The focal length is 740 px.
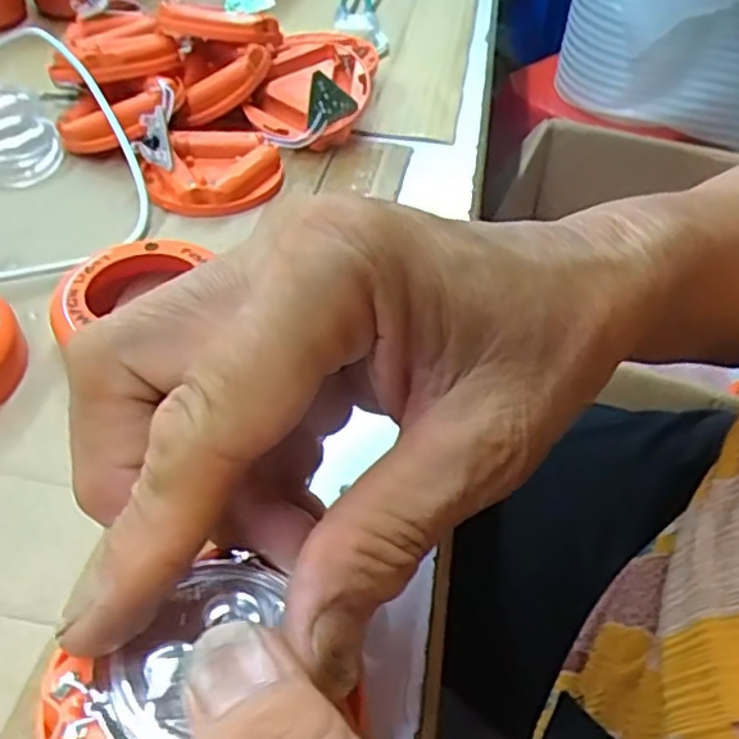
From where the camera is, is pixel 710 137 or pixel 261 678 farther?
pixel 710 137

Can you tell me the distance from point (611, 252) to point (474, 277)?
0.160 feet

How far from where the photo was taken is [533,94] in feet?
3.471

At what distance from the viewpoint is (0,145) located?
13.65 inches

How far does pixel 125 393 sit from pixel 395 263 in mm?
64

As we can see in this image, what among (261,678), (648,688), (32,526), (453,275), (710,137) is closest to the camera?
(261,678)

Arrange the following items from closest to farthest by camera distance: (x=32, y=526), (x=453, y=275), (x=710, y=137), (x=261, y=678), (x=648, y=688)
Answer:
(x=261, y=678)
(x=453, y=275)
(x=32, y=526)
(x=648, y=688)
(x=710, y=137)

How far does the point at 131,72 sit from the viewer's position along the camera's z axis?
0.351 meters

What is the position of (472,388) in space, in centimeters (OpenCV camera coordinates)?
(2.2, 0.4, 15.4)

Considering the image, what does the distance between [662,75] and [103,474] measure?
96.5 cm

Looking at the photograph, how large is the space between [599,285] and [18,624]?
173mm

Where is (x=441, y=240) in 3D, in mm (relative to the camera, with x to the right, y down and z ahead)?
(15, -27, 152)

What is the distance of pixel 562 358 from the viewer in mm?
160

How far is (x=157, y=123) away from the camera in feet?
1.068

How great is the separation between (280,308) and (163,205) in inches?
8.32

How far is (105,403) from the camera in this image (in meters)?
0.156

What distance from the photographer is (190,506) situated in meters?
0.140

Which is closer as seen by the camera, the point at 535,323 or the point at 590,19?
the point at 535,323

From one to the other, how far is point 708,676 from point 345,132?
281mm

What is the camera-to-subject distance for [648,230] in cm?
19.7

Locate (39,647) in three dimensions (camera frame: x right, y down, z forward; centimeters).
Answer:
(-8.7, 7.3, 19.3)

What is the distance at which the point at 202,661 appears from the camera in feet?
0.433

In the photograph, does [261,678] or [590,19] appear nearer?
[261,678]
